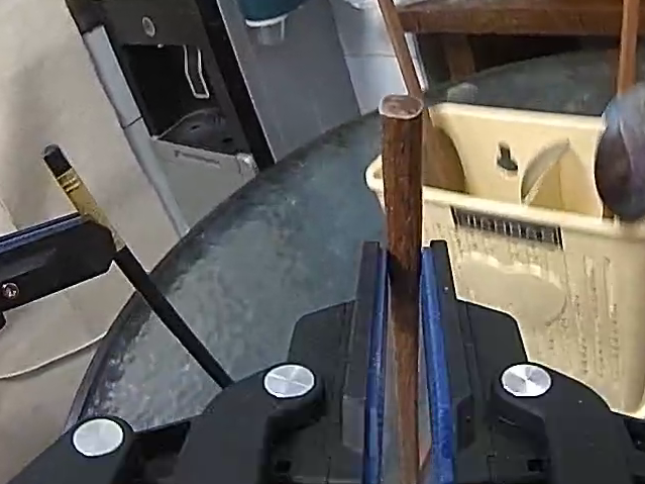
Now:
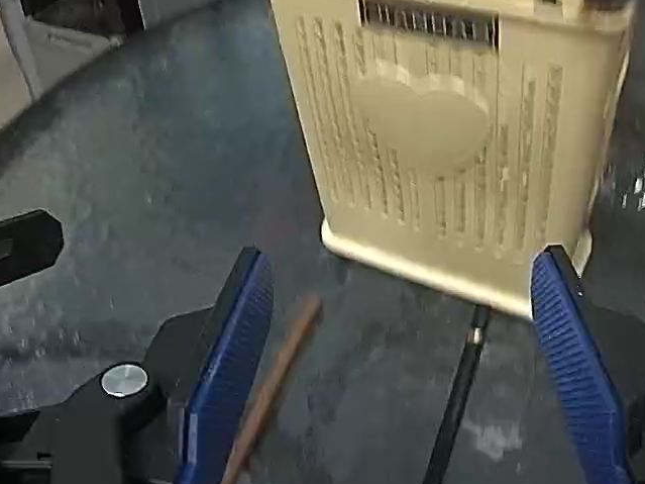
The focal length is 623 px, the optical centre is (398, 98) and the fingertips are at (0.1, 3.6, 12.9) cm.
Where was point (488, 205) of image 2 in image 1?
[571, 346]
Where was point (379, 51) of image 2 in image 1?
[472, 244]
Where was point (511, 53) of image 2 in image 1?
[573, 250]
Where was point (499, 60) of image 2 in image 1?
[564, 255]
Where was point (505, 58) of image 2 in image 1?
[569, 253]
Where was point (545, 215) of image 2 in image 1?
[616, 355]
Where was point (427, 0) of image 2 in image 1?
[505, 214]
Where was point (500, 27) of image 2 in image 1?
[562, 234]
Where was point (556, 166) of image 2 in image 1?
[619, 323]
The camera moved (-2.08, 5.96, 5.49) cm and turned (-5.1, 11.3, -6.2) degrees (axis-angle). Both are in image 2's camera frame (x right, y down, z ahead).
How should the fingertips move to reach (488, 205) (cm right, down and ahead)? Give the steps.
Match in image 1: (571, 346)
Lens distortion: too large to triangulate
Depth ≈ 25.1 cm
Right of the camera = (x − centre x) × depth ÷ focal length = (488 − 398) × 25.1 ÷ 623 = 3.6 cm
Down from the camera = (y − centre y) × depth ÷ focal length = (205 − 98) × 25.1 ÷ 623 = 4.3 cm
From the fingertips = (right, down, depth) − fingertips = (3.6, 4.3, 25.1) − (0.1, 3.6, 12.9) = (3.5, 0.7, 12.2) cm
Between the fingers? no
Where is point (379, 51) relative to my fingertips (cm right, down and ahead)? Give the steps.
Match in image 1: (472, 244)
Lens distortion: small
Without the rotation = (472, 244) rotated by (5.1, -11.3, 6.2) degrees = (336, 187)
Shift in y = 187 − 51 = 136 px
Pixels from centre = 187 − 98 = 89 px
Depth = (focal length × move down − pixels from centre × move ahead) ÷ shift = (623 × 5.96 − 89 × 5.49) ÷ 136 = (3713.08 − 488.61) ÷ 136 = 3224.47 ÷ 136 = 23.7 cm
Right of the camera = (x − centre x) × depth ÷ focal length = (379 − 398) × 23.7 ÷ 623 = -0.7 cm
Down from the camera = (y − centre y) × depth ÷ focal length = (51 − 98) × 23.7 ÷ 623 = -1.8 cm
From the fingertips = (right, down, depth) − fingertips = (-0.7, -1.8, 23.7) − (0.1, 3.6, 12.9) = (-0.8, -5.4, 10.8) cm
Between the fingers? no
